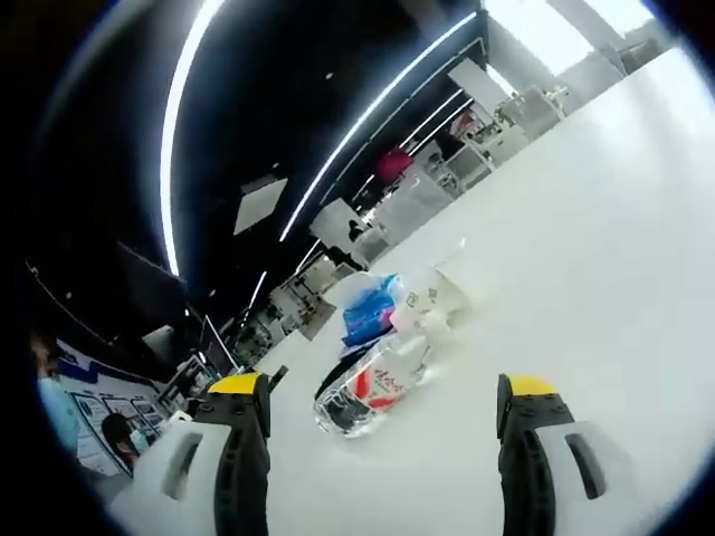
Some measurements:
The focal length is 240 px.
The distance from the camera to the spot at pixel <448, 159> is 243.0 centimeters.
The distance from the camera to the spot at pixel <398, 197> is 156.4 centimeters.
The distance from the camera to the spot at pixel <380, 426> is 21.1 centimeters.
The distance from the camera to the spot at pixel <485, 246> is 37.1 centimeters.
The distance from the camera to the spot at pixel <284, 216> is 420.1 centimeters.
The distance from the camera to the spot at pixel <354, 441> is 21.4 centimeters.
